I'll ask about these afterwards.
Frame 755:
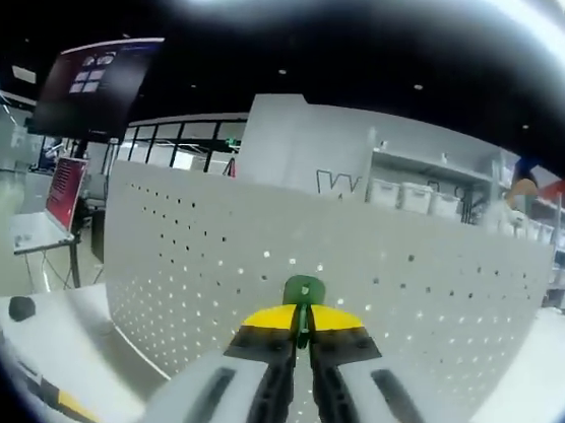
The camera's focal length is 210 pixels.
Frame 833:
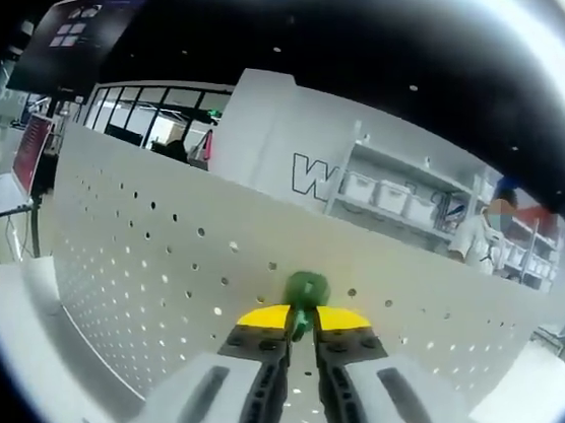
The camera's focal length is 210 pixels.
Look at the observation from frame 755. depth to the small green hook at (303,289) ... 12 centimeters.
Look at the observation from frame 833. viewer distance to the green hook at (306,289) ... 12 centimeters.
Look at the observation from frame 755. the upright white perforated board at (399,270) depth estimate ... 16 centimeters.
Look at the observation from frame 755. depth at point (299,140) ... 281 centimeters.
